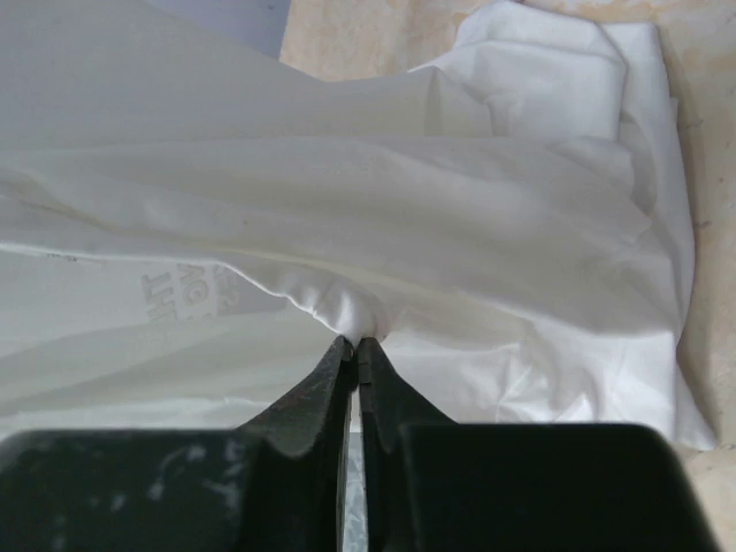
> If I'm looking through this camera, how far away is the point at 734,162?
Approximately 22.7 centimeters.
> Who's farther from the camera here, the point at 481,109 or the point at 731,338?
The point at 481,109.
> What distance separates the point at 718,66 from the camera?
Approximately 23.0 centimeters.
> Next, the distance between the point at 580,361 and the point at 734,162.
Approximately 13.0 centimeters.
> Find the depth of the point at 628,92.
Approximately 26.2 centimeters.
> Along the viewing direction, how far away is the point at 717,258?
Approximately 23.4 centimeters.
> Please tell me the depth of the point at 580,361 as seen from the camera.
Approximately 26.4 centimeters.
